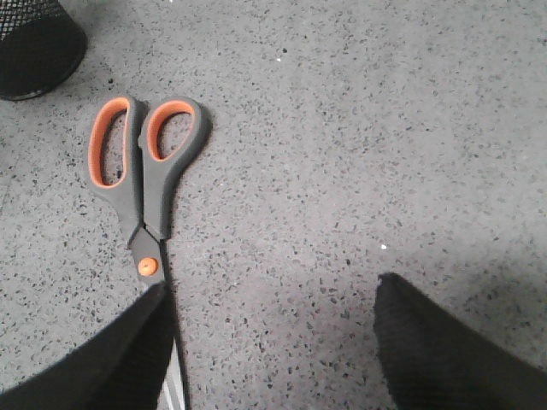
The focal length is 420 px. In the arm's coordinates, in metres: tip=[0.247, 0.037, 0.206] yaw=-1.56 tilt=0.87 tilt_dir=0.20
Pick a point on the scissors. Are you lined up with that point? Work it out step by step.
Scissors: at (141, 196)
Spot straight below the gripper: (323, 353)
Offset right in the image ≈ -0.098 m
Offset up in the image ≈ 0.090 m
Image right, in the arm's axes = (cos(yaw), sin(yaw)) = (cos(-1.56), sin(-1.56)) = (0.011, -1.000)
Image up, in the arm's axes = (-sin(yaw), cos(yaw)) = (1.000, 0.011)
Move = offset right * image right + offset up * image up = -0.098 * (0.011, -1.000) + 0.090 * (1.000, 0.011) = (0.089, 0.099) m
New position = tip + move = (0.247, 0.037) + (0.089, 0.099) = (0.336, 0.136) m
Distance to move = sqrt(0.089^2 + 0.099^2) = 0.133 m
Lined up (within 0.02 m)? 0.133 >= 0.02, so no
